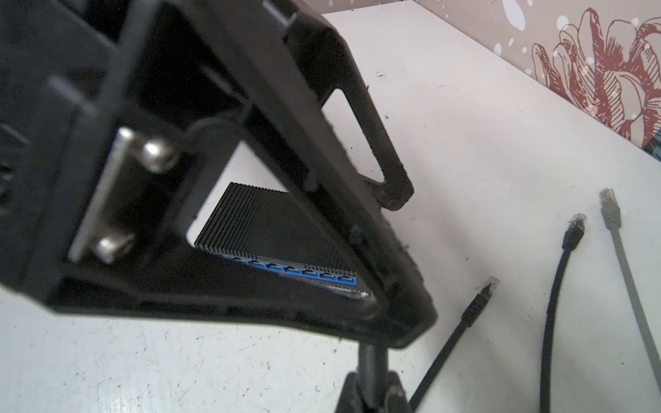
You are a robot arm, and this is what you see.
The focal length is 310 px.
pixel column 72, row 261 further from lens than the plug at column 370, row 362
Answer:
nope
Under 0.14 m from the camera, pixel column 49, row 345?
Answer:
nope
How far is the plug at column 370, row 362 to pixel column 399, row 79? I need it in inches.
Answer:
17.5 in
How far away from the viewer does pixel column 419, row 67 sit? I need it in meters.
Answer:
0.480 m
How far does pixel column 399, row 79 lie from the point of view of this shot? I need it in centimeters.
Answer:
46.0 cm
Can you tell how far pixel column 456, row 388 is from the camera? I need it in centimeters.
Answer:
20.7 cm
